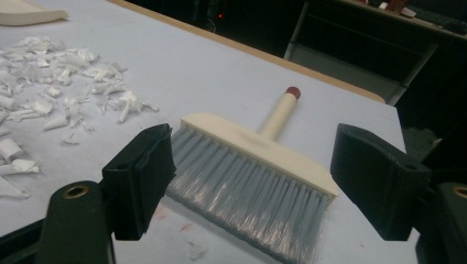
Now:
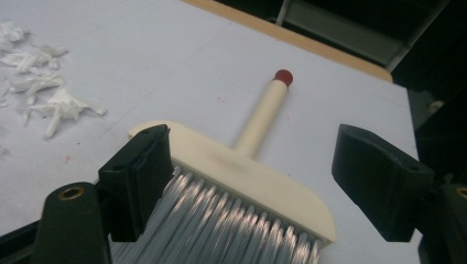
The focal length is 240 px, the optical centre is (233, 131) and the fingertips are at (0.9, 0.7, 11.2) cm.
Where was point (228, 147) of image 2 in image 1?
[255, 132]
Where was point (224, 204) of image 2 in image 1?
[253, 168]
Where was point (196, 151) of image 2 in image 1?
[231, 132]
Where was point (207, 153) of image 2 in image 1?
[239, 135]
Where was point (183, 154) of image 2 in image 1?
[221, 134]
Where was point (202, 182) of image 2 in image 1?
[236, 153]
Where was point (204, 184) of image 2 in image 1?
[237, 155]
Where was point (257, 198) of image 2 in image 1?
[278, 165]
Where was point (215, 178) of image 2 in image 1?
[246, 150]
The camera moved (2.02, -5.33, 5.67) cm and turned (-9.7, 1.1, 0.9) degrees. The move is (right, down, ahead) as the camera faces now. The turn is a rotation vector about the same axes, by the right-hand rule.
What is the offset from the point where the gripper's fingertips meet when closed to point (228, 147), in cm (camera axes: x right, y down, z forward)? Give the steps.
Match in image 1: (255, 132)
Lens distortion: small
With the camera's turn undone = (255, 132) rotated by (9.7, -1.1, -0.9) degrees = (250, 91)
Shift in y = 91 − 147 = -56 px
Pixels from centre = 91 − 131 = -40 px
Depth = (focal length × move down − pixels from centre × move ahead) / shift = (240 × (-5.33) − (-40) × 5.67) / (-56) = (-1279.2 − (-226.8)) / (-56) = -1052.4 / (-56) = 18.8 cm
Right of the camera = (x − centre x) × depth / focal length = (228 − 233) × 18.8 / 240 = -0.4 cm
Down from the camera = (y − centre y) × depth / focal length = (147 − 131) × 18.8 / 240 = 1.3 cm
Offset = (right, down, depth) − fingertips = (-0.4, 1.3, 18.8) − (0.9, 0.7, 11.2) = (-1.3, 0.6, 7.6) cm
Is that point where the fingertips would close? no
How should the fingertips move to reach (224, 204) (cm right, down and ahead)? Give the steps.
Match in image 1: (253, 168)
Lens distortion: small
With the camera's turn undone = (253, 168) rotated by (9.7, -1.1, -0.9) degrees = (248, 127)
Shift in y = 127 − 204 = -77 px
Pixels from centre = 127 − 131 = -4 px
Depth = (focal length × move down − pixels from centre × move ahead) / shift = (240 × (-5.33) − (-4) × 5.67) / (-77) = (-1279.2 − (-22.68)) / (-77) = -1256.52 / (-77) = 16.3 cm
Right of the camera = (x − centre x) × depth / focal length = (224 − 233) × 16.3 / 240 = -0.6 cm
Down from the camera = (y − centre y) × depth / focal length = (204 − 131) × 16.3 / 240 = 5.0 cm
Offset = (right, down, depth) − fingertips = (-0.6, 5.0, 16.3) − (0.9, 0.7, 11.2) = (-1.5, 4.3, 5.1) cm
Is that point where the fingertips would close? no
